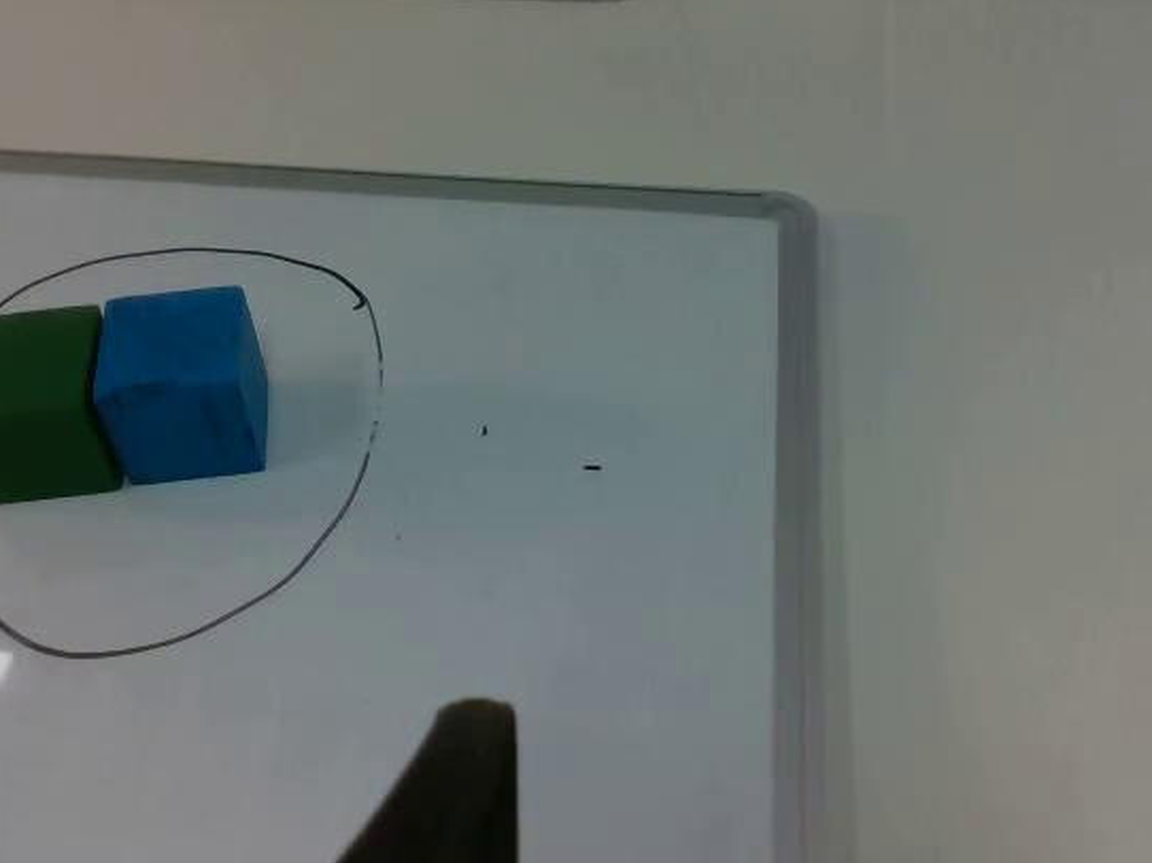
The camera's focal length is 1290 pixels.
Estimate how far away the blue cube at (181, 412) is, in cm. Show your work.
Physical size: about 6.6 cm
Opposite edges: (169, 294), (189, 476)
Size in the image = sqrt((189 - 169)^2 + (476 - 294)^2) = 183 px
Distance from the camera = focal length * physical size / size in the image = 1290 * 6.6 / 183 = 46.5 cm
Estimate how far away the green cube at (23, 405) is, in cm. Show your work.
Physical size: about 6.5 cm
Opposite edges: (12, 315), (35, 499)
Size in the image = sqrt((35 - 12)^2 + (499 - 315)^2) = 185 px
Distance from the camera = focal length * physical size / size in the image = 1290 * 6.5 / 185 = 45.3 cm
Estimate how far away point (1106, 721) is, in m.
0.407
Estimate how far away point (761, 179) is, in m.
0.592
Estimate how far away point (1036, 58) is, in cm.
64.7
